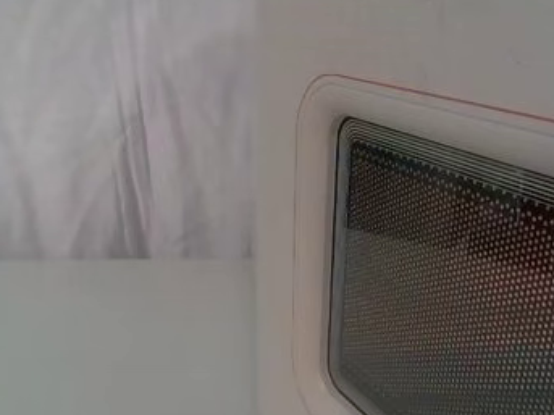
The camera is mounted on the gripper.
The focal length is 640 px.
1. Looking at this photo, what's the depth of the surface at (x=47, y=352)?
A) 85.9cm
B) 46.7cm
B
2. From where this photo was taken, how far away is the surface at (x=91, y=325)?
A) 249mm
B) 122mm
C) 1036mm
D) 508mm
D
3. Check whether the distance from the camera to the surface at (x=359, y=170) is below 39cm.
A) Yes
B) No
A
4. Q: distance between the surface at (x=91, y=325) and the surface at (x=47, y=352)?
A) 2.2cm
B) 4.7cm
B
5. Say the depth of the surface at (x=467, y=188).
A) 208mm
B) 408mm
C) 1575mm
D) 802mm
A
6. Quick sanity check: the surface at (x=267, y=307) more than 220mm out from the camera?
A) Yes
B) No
A
